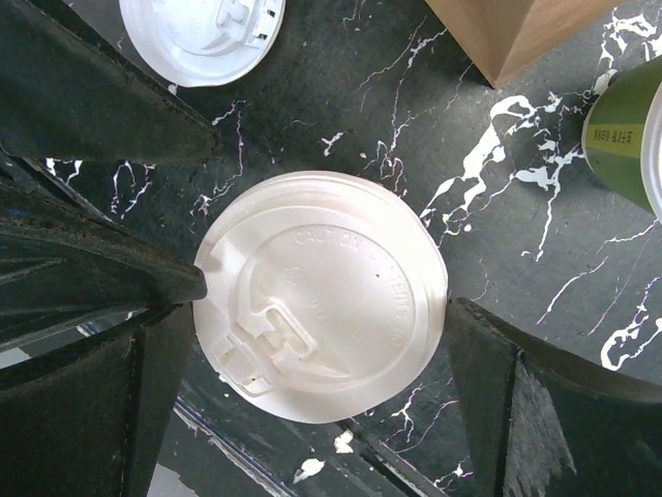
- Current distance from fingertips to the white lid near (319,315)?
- 0.3 centimetres
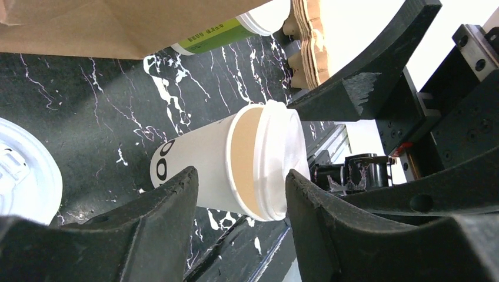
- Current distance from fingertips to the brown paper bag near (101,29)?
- 14.1 centimetres
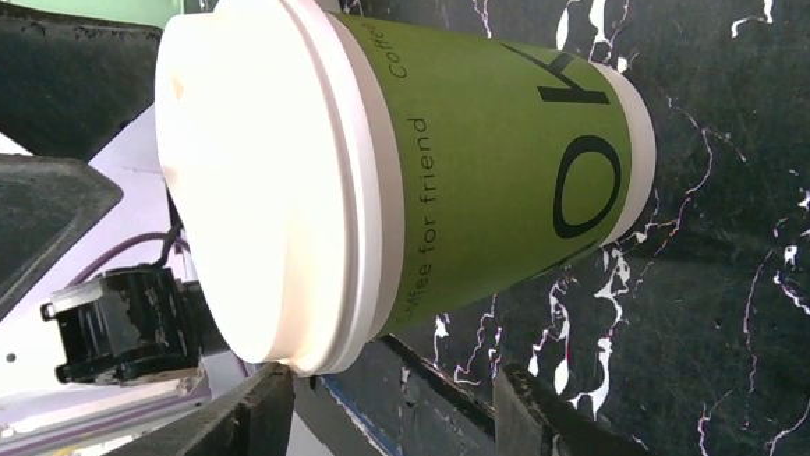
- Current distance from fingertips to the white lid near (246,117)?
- 6.8 centimetres
